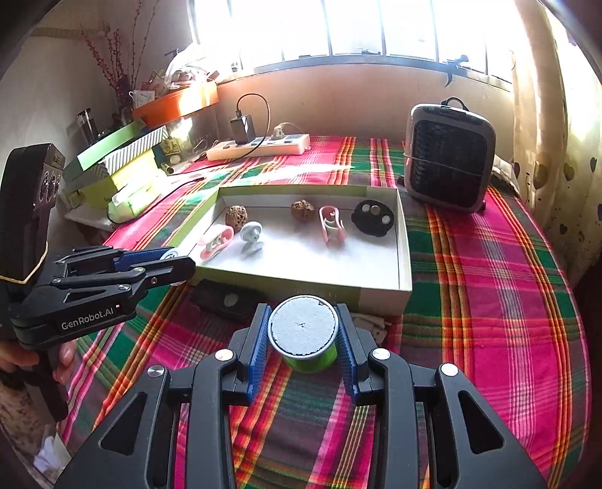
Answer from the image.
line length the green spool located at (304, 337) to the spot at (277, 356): 7.8 cm
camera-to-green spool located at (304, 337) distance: 10.0 cm
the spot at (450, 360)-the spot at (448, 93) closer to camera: the spot at (450, 360)
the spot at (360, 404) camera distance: 6.6 cm
